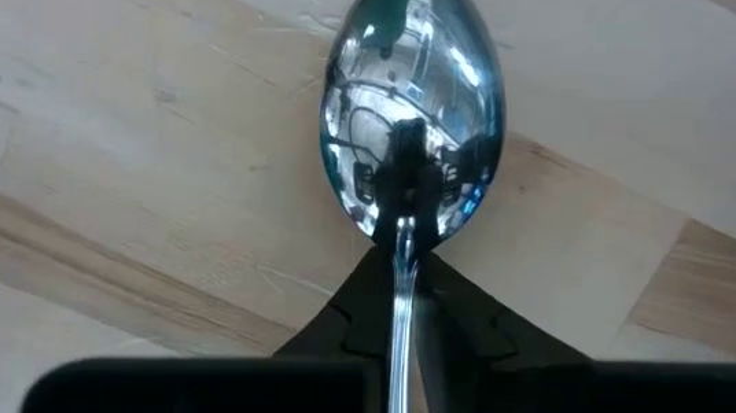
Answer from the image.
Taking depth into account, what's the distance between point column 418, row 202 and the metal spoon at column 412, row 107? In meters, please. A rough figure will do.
0.02 m
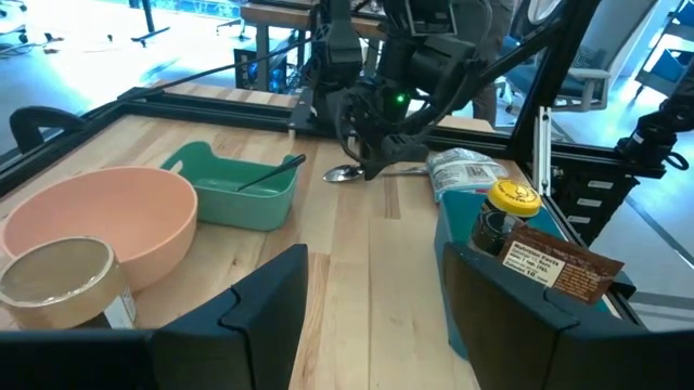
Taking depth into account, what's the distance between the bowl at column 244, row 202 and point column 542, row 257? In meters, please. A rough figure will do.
0.29 m
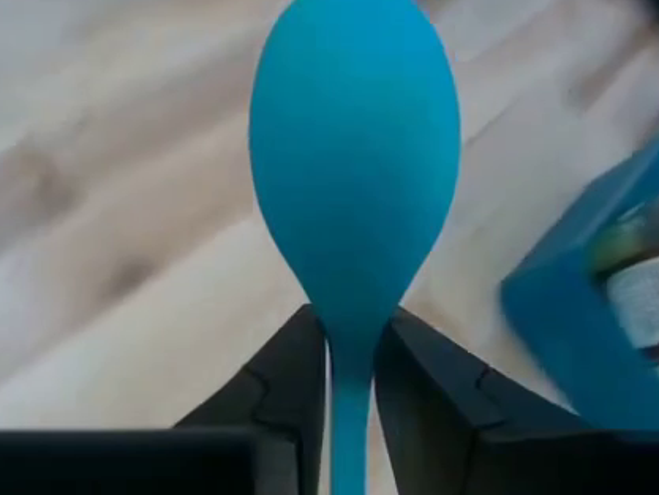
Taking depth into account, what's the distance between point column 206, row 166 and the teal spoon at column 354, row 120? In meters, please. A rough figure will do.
0.18 m
